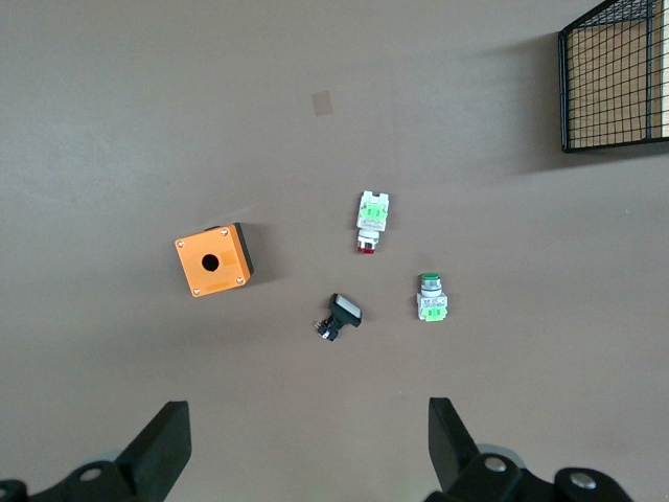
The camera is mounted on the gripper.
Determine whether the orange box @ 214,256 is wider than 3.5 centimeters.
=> Yes.
